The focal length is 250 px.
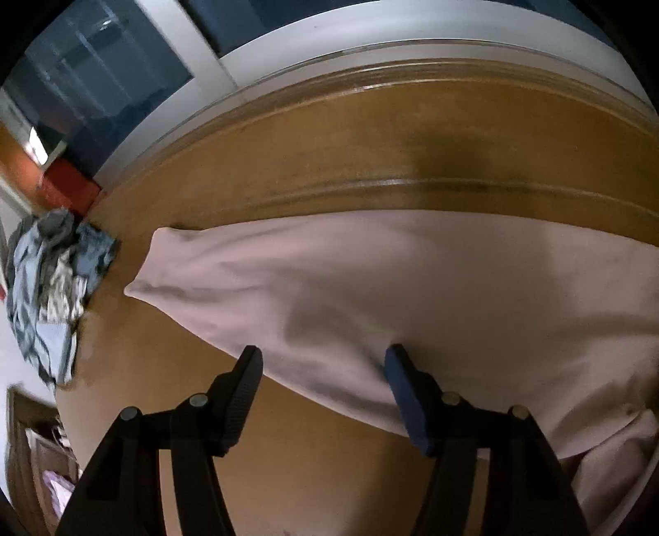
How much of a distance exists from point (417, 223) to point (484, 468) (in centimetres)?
15.5

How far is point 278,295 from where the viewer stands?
6.63 inches

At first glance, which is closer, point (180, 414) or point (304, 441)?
point (180, 414)

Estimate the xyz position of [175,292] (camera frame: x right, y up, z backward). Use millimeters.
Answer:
(-150, -13, -220)

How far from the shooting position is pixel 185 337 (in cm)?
19.8

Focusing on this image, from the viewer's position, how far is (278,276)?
178 millimetres

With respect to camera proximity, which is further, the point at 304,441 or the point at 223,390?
the point at 304,441

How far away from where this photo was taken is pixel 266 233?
0.654ft

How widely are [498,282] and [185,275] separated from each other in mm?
261

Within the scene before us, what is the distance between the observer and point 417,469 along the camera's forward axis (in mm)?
98

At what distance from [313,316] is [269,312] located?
0.032 m

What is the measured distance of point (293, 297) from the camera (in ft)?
0.537

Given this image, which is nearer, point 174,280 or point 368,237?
point 368,237

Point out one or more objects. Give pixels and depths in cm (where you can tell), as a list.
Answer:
- cloth [412,289]: 14.2 cm
- crumpled grey-blue garment [50,289]

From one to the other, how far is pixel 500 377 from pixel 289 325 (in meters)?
0.127

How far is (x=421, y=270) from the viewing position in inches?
5.71

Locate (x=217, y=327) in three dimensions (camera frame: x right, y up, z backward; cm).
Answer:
(-8.6, -3.8, -18.3)

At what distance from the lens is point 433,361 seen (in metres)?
0.121
